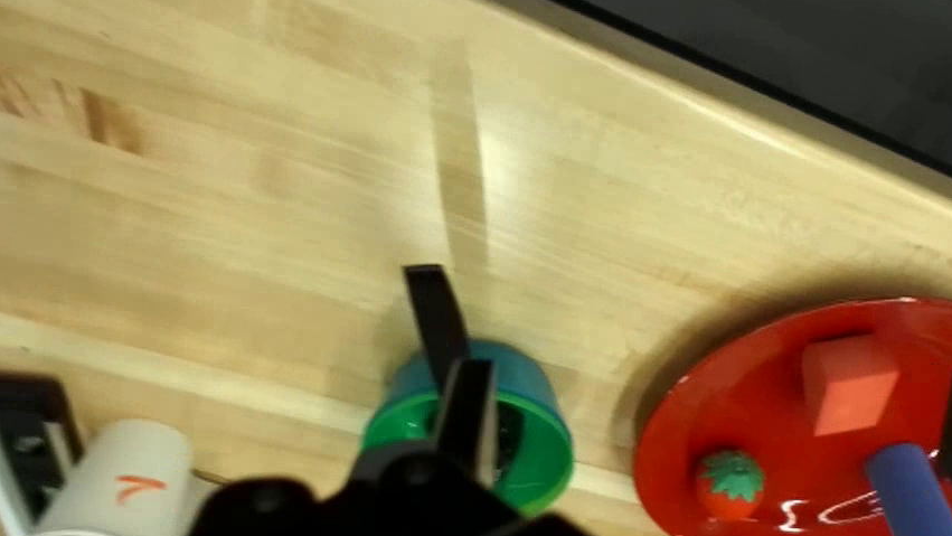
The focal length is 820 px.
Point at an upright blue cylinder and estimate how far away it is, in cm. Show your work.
Pixel: (913, 508)
Endpoints: (888, 523), (945, 498)
Size in pixels = √((945 - 888)² + (523 - 498)²) = 62 px
True size ≈ 3.7 cm
Depth = focal length × true size / size in pixels = 820 × 3.7 / 62 = 48.9 cm
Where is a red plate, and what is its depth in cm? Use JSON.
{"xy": [773, 369], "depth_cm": 48.3}
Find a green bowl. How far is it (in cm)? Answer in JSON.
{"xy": [540, 453], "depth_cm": 47.7}
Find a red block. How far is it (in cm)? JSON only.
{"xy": [850, 383], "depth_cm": 43.6}
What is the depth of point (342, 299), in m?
0.44
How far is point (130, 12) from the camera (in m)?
0.34
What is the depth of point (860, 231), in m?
0.43
